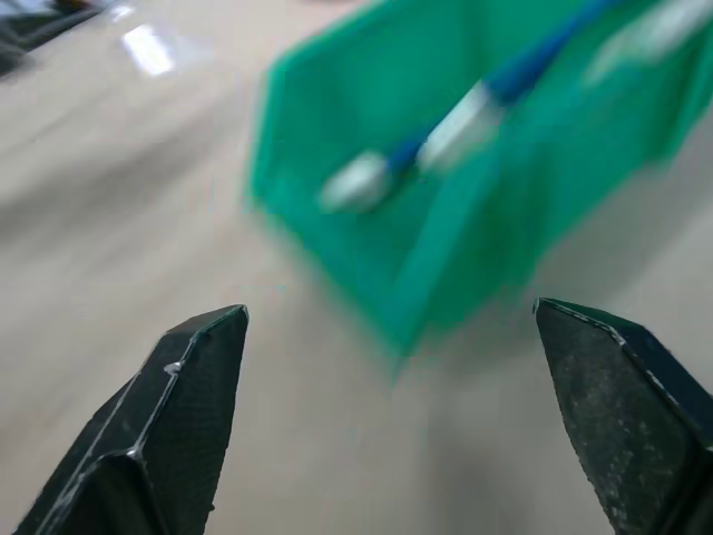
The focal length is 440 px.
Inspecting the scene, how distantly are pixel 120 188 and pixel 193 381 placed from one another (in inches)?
11.68

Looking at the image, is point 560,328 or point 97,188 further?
point 97,188

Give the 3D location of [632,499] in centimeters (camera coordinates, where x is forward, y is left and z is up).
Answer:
(6.7, -4.3, -3.5)

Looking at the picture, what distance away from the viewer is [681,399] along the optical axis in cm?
5.9

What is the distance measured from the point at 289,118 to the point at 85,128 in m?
0.332

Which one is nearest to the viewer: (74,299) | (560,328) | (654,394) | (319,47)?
(654,394)

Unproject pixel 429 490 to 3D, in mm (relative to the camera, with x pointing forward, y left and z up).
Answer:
(123, -22, -62)

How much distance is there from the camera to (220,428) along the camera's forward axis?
0.077 meters

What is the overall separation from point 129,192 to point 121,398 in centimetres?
28.8

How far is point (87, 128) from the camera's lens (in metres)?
0.407

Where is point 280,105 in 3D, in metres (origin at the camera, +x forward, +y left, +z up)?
(0.171, 0.027, 0.063)

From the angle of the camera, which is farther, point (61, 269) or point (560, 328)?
point (61, 269)

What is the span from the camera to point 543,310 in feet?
0.321

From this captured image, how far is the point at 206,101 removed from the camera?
364mm

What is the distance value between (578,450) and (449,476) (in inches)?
1.95

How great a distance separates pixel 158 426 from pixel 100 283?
0.757ft

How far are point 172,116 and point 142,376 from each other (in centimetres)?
35.4

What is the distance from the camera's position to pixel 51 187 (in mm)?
352

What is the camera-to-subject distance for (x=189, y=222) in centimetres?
26.6

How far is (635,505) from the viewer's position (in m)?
0.066

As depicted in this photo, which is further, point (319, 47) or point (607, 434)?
point (319, 47)

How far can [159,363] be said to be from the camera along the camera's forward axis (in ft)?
0.224

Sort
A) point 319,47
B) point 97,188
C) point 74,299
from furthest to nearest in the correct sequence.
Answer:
point 97,188 > point 74,299 > point 319,47
